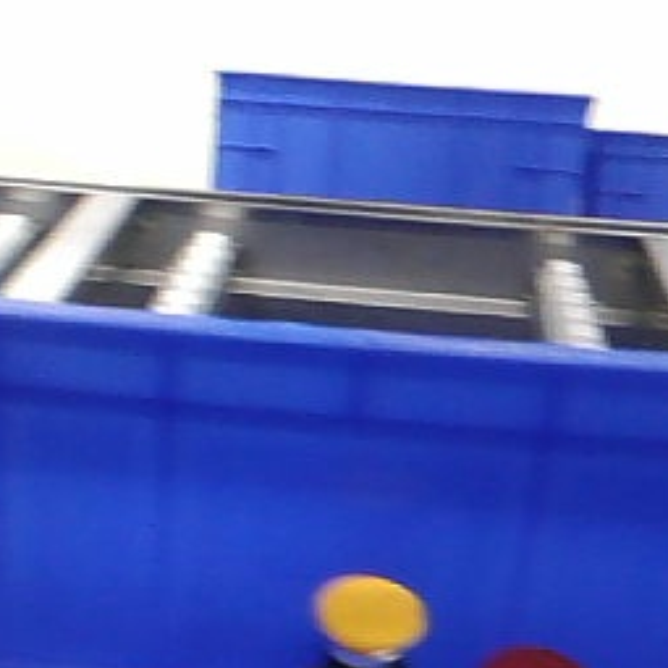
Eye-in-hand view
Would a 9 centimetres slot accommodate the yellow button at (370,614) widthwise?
Yes.
